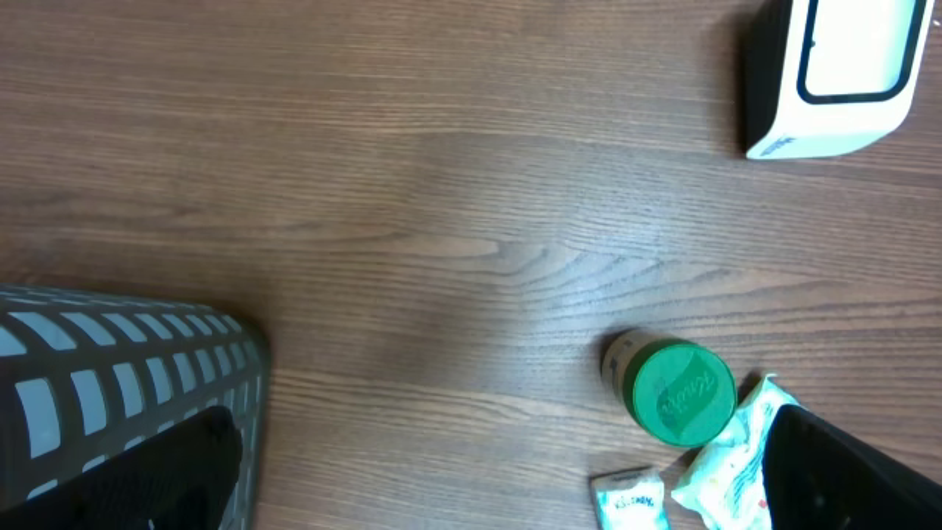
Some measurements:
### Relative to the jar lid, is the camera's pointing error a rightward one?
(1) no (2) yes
1

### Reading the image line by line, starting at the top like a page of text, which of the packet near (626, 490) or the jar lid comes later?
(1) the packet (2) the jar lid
1

